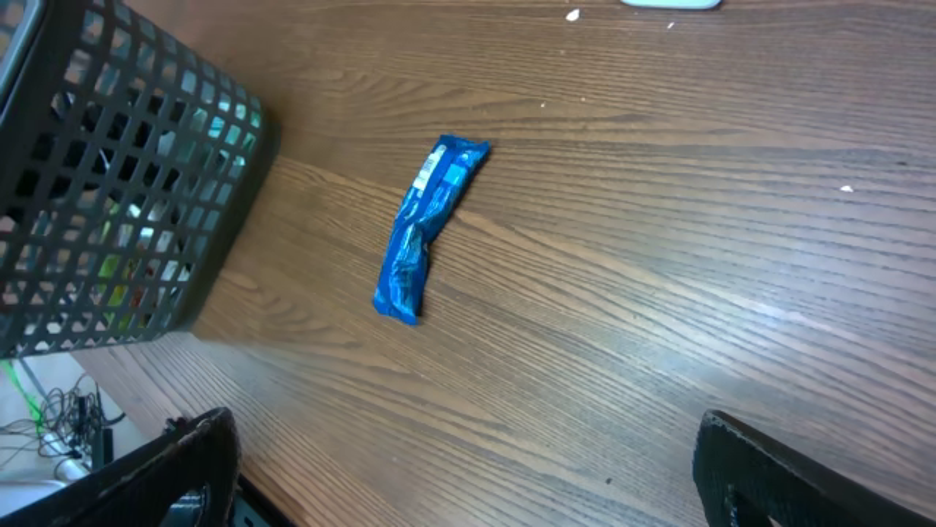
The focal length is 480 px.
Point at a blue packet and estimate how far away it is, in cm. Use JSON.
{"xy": [457, 155], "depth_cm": 44.7}
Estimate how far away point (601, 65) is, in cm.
41.9
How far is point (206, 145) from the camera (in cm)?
55.2
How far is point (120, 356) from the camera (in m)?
0.72
